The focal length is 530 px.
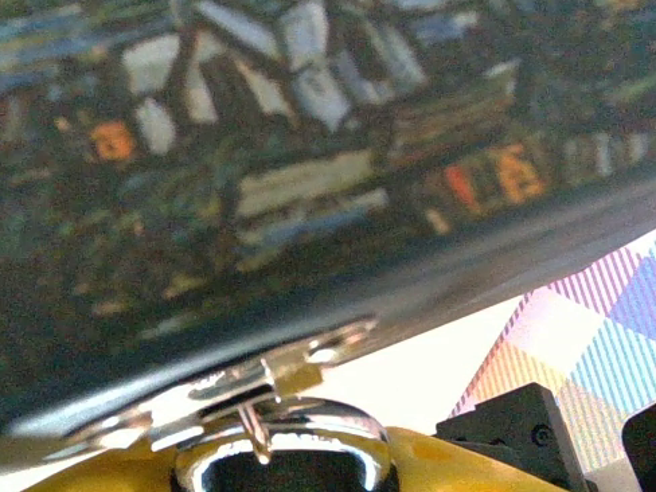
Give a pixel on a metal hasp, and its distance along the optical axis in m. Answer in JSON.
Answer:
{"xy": [262, 379], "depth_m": 0.059}

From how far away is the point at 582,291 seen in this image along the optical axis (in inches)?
27.49

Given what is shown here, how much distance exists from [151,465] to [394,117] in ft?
0.19

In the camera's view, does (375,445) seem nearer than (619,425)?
Yes

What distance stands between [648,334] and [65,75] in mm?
727

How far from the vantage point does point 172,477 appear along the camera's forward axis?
0.232 feet

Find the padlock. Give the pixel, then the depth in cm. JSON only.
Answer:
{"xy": [281, 491], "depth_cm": 7.1}

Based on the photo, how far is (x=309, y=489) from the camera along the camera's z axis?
0.236 ft

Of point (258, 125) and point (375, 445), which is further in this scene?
point (375, 445)

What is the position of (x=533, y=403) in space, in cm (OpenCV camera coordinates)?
(6.3, 4.9, 16.8)

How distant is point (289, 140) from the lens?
0.05 metres

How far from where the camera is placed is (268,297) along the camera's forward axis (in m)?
0.05

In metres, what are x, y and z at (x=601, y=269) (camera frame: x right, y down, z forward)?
(0.344, 0.030, 0.693)

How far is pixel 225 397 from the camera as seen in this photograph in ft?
0.20

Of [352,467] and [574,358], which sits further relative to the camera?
[574,358]

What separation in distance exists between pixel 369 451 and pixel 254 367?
0.03m

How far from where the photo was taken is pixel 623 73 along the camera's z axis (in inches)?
2.30

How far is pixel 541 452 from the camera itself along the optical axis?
16.0 centimetres

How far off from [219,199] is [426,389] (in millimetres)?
564
